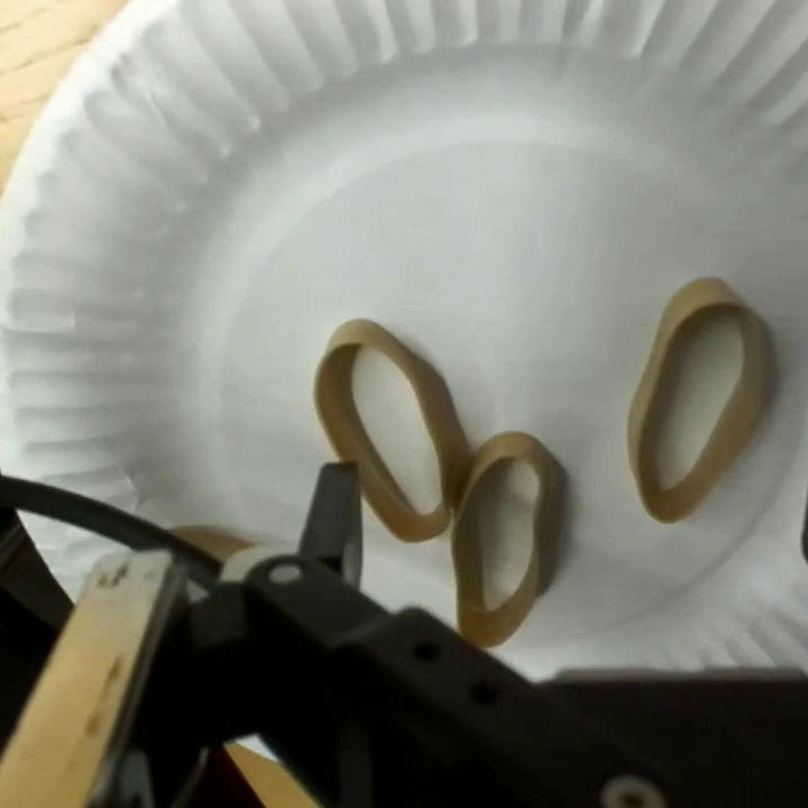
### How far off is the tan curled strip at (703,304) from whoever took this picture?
17.2 cm

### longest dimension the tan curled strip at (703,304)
5.5 cm

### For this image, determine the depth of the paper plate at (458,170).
16.7 cm

